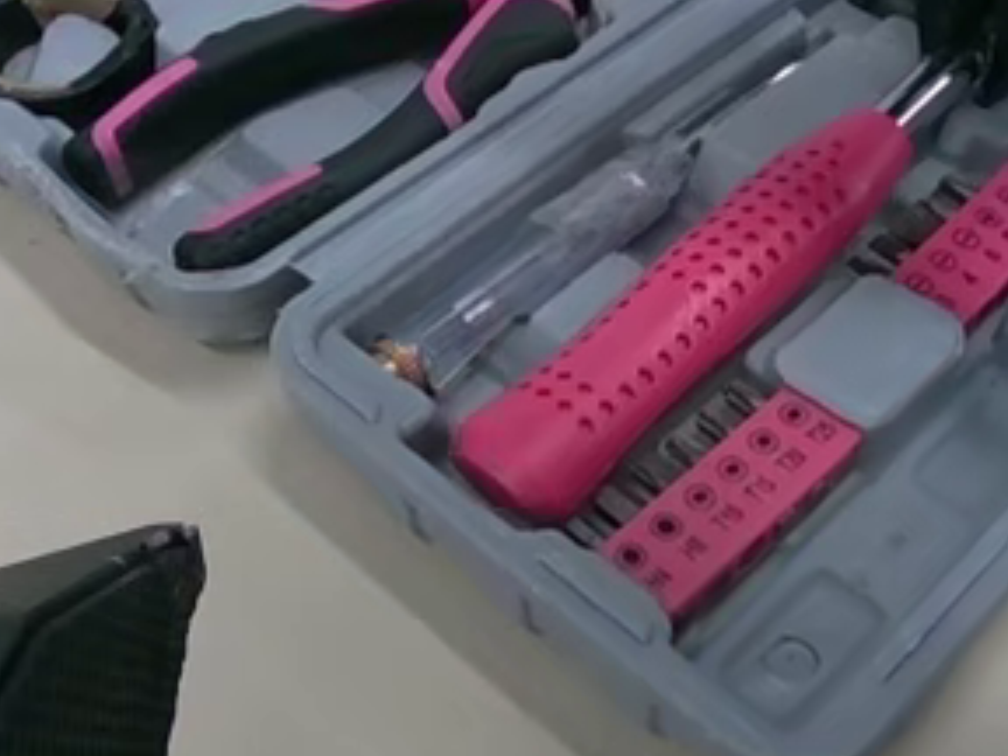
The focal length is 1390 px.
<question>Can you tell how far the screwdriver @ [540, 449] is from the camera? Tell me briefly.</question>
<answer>It's 21.7 centimetres away.</answer>
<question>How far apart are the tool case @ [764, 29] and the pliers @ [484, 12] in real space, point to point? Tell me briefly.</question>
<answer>Roughly 5.9 centimetres.</answer>
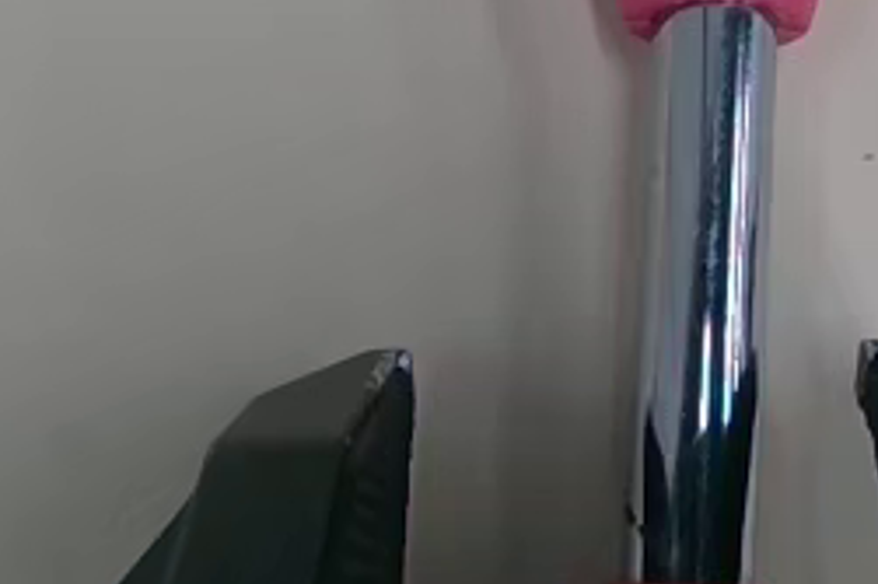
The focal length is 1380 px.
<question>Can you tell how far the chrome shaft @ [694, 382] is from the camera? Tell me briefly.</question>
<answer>It's 10.4 centimetres away.</answer>
